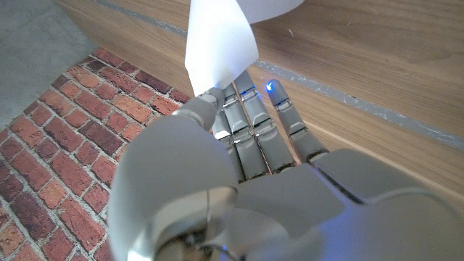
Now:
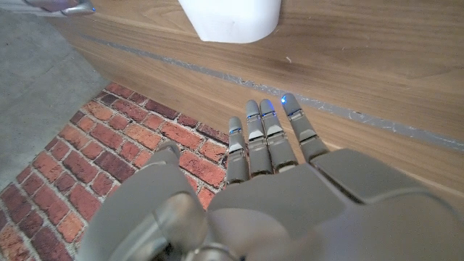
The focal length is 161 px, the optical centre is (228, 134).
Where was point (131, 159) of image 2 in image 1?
[119, 130]
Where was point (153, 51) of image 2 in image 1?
[145, 12]
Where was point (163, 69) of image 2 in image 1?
[156, 35]
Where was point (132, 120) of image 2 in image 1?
[121, 91]
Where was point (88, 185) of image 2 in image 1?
[72, 154]
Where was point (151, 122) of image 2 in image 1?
[141, 95]
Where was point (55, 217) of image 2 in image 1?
[36, 183]
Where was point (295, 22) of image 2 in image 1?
out of view
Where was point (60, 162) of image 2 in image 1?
[41, 128]
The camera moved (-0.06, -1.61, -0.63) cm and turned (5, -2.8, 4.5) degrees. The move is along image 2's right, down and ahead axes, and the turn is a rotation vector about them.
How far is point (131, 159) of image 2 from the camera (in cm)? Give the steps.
Match in image 1: (119, 130)
Lens distortion: small
With the camera's turn undone = (119, 130) rotated by (-5, 2.8, -4.5) degrees = (130, 152)
Disparity in y = 152 - 159 = -7 px, too small to triangulate
Depth by eye: about 60.3 cm
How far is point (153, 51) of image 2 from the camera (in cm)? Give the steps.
Match in image 1: (145, 12)
Lens distortion: small, but non-square pixels can throw off triangulation
Depth by eye: about 40.8 cm
